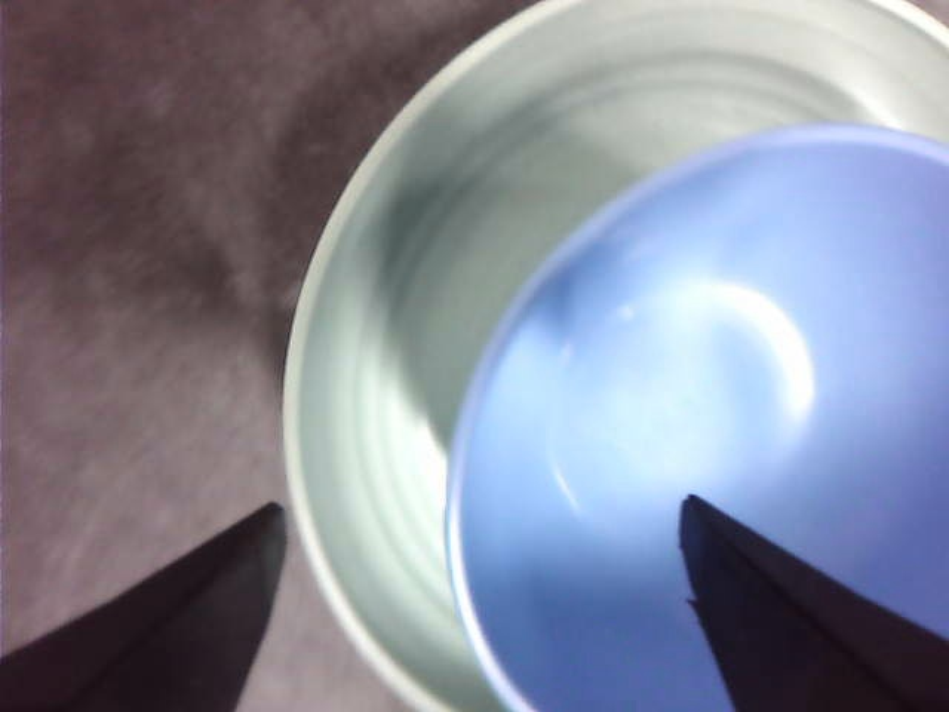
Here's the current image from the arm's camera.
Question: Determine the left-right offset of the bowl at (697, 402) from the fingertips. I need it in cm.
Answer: right: 5.6

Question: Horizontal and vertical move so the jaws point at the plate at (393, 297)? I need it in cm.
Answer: left: 2.3; up: 2.9

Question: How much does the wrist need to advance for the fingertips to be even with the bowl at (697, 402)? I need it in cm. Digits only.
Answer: 6.0

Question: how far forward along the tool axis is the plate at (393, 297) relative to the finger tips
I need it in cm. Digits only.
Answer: 4.8

